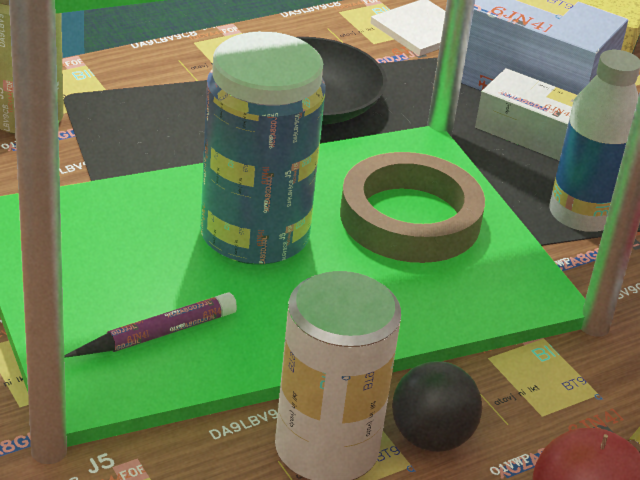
Please tell me the depth of the ball at pixel x=437, y=406 as seen from the camera. (Unit: inches) Format: JSON
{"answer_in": 35.0}

How far from the camera would you say the spot at x=82, y=419 is in inches? Format: JSON
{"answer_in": 35.5}

Is the gap between the camera and the marker at pixel x=159, y=325 smaller than 20in? Format: JSON
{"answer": false}

